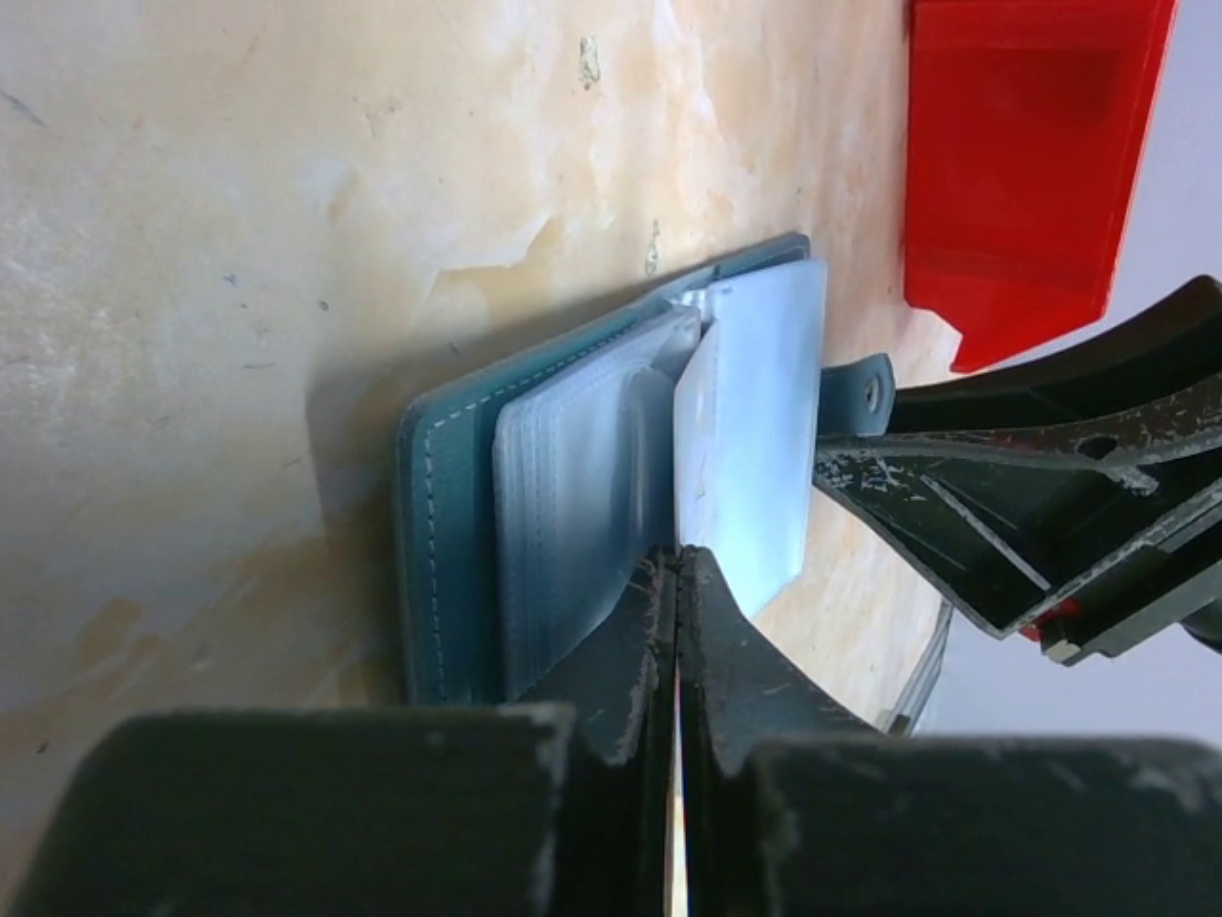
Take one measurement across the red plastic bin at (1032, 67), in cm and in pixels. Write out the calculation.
Actual size ≈ 7.8 cm
Opposite edges: (907, 180), (1131, 188)
Apparent size = sqrt((1131 - 907)^2 + (188 - 180)^2) = 224 px
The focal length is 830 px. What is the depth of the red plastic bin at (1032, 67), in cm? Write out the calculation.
Distance = focal length * actual size / apparent size = 830 * 7.8 / 224 = 28.9 cm
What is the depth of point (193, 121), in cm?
7.8
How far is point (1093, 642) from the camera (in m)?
0.229
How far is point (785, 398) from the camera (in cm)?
20.8
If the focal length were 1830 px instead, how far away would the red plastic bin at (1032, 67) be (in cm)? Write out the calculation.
Distance = focal length * actual size / apparent size = 1830 * 7.8 / 224 = 63.7 cm
